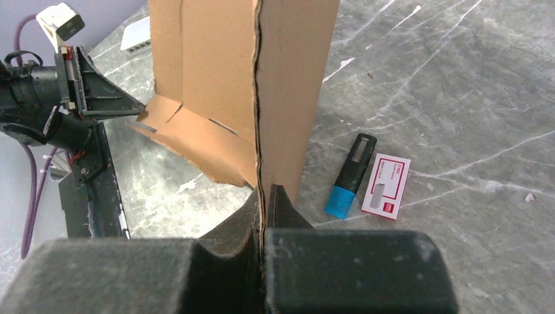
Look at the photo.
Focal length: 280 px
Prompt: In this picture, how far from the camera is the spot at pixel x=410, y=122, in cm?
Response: 34.0 centimeters.

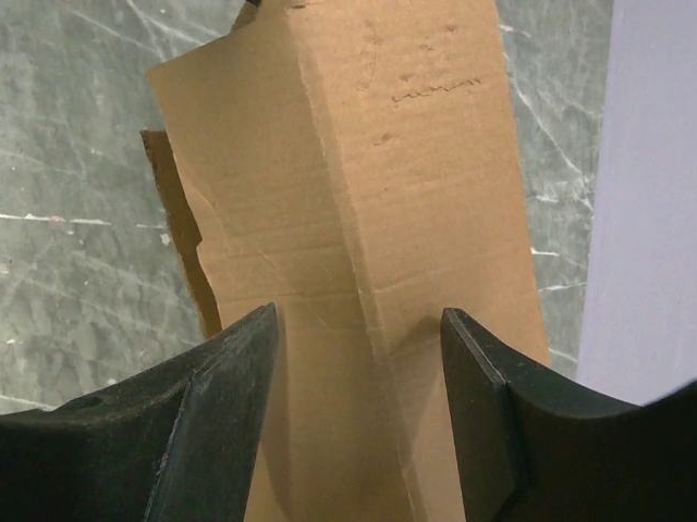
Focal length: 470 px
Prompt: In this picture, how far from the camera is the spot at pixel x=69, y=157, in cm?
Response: 33.4 centimeters.

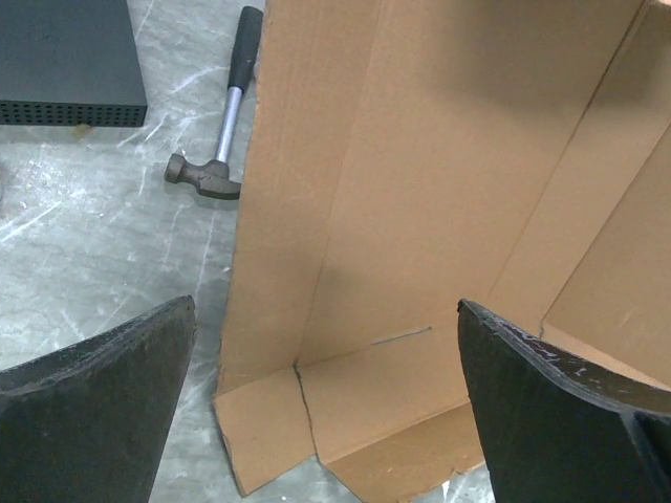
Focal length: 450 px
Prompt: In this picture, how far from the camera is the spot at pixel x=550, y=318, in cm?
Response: 39.4 centimeters.

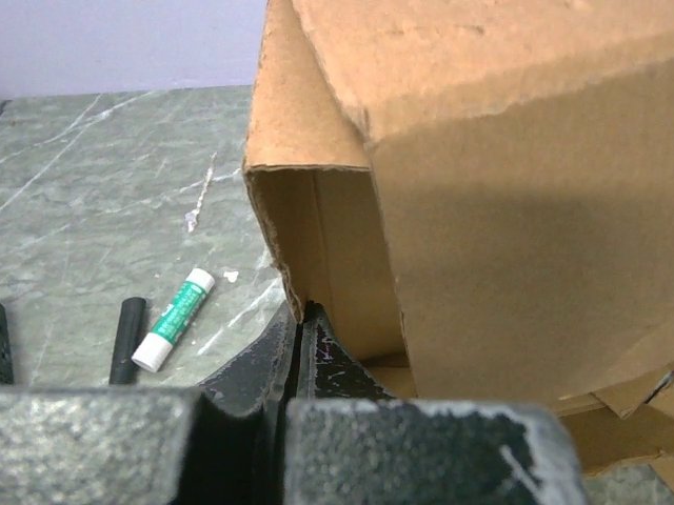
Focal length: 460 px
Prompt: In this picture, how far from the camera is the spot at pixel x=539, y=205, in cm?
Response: 7.1 centimeters.

